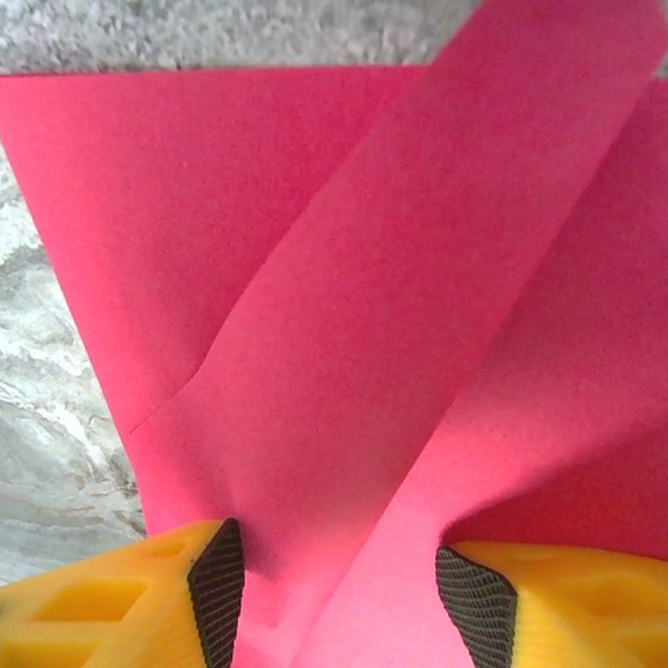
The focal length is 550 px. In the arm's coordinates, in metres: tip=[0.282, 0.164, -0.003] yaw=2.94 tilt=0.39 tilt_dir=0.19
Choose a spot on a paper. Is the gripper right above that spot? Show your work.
Paper: at (391, 319)
Where the gripper would land: (357, 540)
Gap right in the image ≈ 0.005 m
Gap up in the image ≈ 0.045 m
Image right, in the arm's axes = (cos(yaw), sin(yaw)) = (cos(2.94), sin(2.94)) = (-0.980, 0.200)
Image up, in the arm's axes = (-sin(yaw), cos(yaw)) = (-0.200, -0.980)
Move = gap right × image right + gap up × image up = 0.005 × (-0.980, 0.200) + 0.045 × (-0.200, -0.980) = (-0.014, -0.043) m
New position = tip + move = (0.282, 0.164) + (-0.014, -0.043) = (0.268, 0.121) m
Length of the move = √((-0.014)² + (-0.043)²) = 0.045 m
Lined up (within 0.02 m)? 0.045 ≥ 0.02, so no
